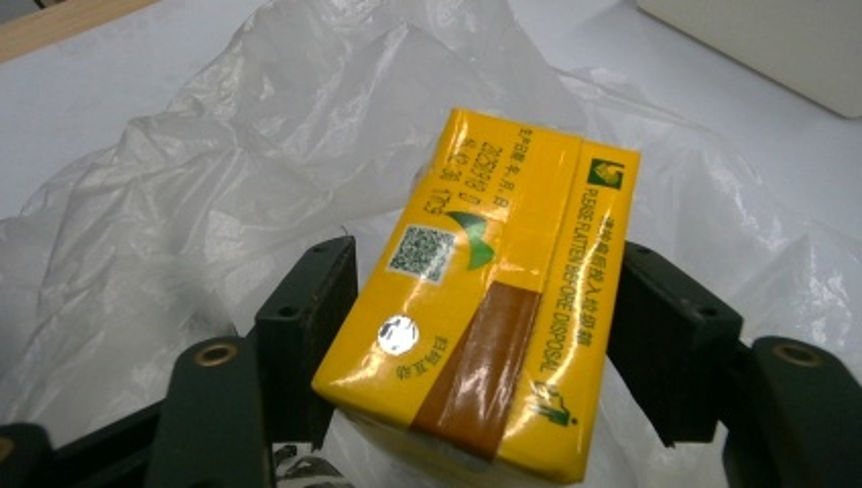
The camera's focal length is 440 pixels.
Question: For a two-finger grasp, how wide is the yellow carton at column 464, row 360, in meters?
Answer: Best guess: 0.034 m.

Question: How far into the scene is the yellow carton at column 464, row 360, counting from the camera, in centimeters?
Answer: Somewhere near 5.9 cm.

